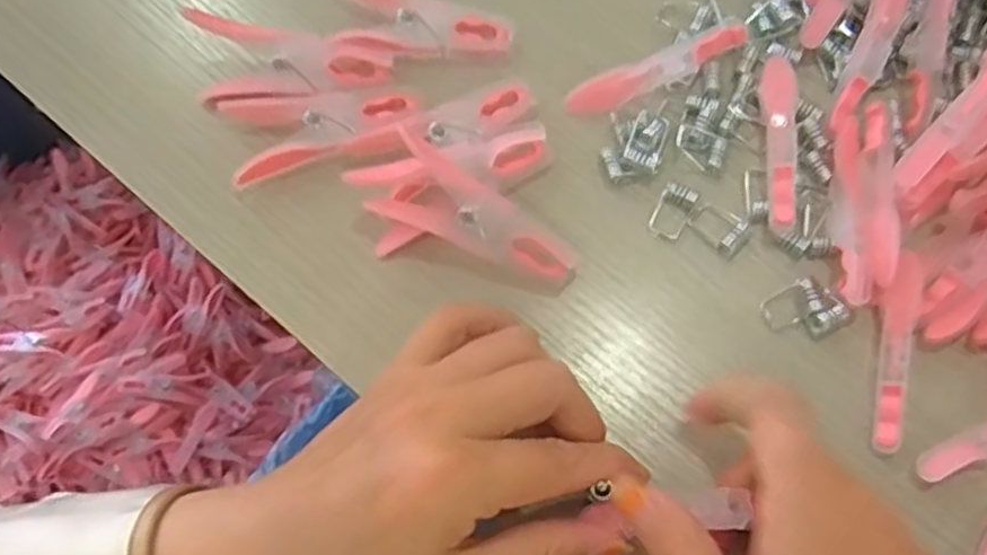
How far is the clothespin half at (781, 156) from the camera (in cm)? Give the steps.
Opposite edges: (778, 54), (777, 234)
Physical size ≈ 7.2 cm
Size in the image = √((778 - 777)² + (234 - 54)²) = 180 px
Focal length ≈ 770 px
Distance = focal length × physical size / size in the image = 770 × 7.2 / 180 = 30.8 cm
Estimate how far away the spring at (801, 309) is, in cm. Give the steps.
Opposite edges: (769, 329), (835, 293)
Physical size ≈ 2.9 cm
Size in the image = √((835 - 769)² + (329 - 293)²) = 75 px
Distance = focal length × physical size / size in the image = 770 × 2.9 / 75 = 29.8 cm
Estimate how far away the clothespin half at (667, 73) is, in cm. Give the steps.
Opposite edges: (566, 109), (747, 30)
Physical size ≈ 8.2 cm
Size in the image = √((747 - 566)² + (109 - 30)²) = 197 px
Distance = focal length × physical size / size in the image = 770 × 8.2 / 197 = 32.1 cm
